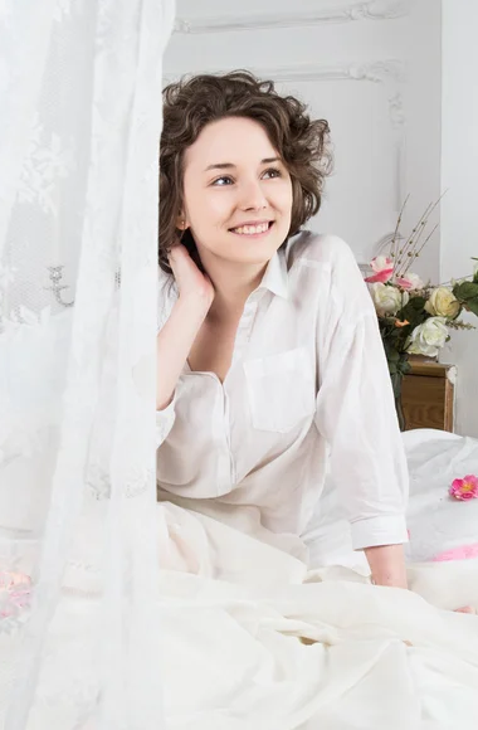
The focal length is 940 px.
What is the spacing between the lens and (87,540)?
2.26 feet

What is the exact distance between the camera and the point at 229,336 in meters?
1.50

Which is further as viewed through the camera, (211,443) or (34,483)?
(211,443)

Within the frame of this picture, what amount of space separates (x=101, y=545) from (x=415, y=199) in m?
2.98

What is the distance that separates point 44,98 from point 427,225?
290 cm

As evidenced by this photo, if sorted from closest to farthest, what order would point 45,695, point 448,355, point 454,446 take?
point 45,695 → point 454,446 → point 448,355

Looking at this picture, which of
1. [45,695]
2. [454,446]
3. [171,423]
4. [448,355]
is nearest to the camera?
[45,695]

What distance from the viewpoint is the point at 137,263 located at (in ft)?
2.23

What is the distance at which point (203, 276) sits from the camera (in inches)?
57.6

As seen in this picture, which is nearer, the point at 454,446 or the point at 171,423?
the point at 171,423

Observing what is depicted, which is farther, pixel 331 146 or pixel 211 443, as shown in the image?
pixel 331 146

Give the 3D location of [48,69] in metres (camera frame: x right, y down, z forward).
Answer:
(-0.14, -0.21, 0.68)

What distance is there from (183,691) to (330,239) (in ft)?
2.54

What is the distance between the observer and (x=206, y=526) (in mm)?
1407

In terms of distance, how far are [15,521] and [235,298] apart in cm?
85

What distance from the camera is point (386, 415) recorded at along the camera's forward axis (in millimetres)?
1402

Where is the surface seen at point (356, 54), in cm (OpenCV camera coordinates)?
(44, -116, 352)

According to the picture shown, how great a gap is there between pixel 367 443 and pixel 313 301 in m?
0.23

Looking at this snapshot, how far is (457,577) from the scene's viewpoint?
1.34 m

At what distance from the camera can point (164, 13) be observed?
72 cm

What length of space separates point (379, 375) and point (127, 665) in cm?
81

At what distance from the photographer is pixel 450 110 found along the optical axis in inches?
127

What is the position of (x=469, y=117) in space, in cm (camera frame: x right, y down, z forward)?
(78, -84, 320)
